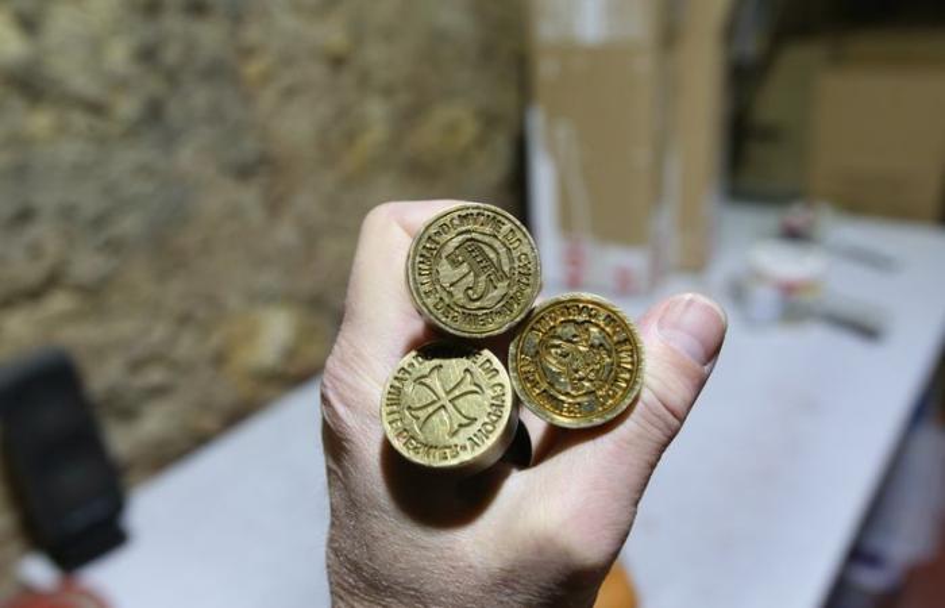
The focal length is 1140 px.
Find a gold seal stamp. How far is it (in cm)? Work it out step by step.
Location: (474, 270)
Edge pixels: (420, 231), (528, 310)
Apparent size = sqrt((528 - 420)^2 + (310 - 231)^2) = 134 px
Real size: about 2.5 cm
Distance = focal length * real size / apparent size = 1140 * 2.5 / 134 = 21.3 cm
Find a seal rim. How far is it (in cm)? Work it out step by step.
Location: (425, 307)
Edge pixels: (415, 307), (532, 238)
Apparent size = sqrt((532 - 415)^2 + (307 - 238)^2) = 136 px
Real size: about 2.6 cm
Distance = focal length * real size / apparent size = 1140 * 2.6 / 136 = 21.8 cm
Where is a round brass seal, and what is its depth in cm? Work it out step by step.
Location: (450, 407)
Edge pixels: (386, 385), (515, 431)
Apparent size = sqrt((515 - 386)^2 + (431 - 385)^2) = 137 px
Real size: about 2.5 cm
Distance = focal length * real size / apparent size = 1140 * 2.5 / 137 = 20.8 cm
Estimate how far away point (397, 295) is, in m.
0.22
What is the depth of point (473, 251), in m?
0.21
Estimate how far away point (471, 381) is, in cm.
21.3
